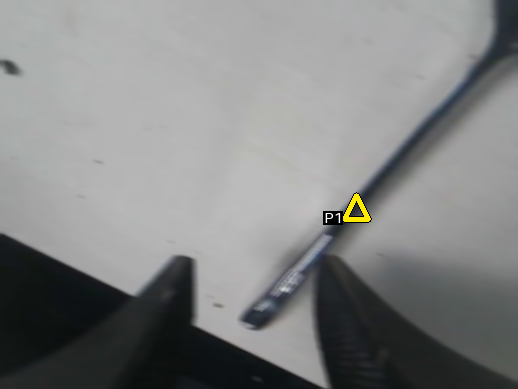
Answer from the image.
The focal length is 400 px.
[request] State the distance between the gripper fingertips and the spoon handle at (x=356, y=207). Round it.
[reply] approximately 0.04m
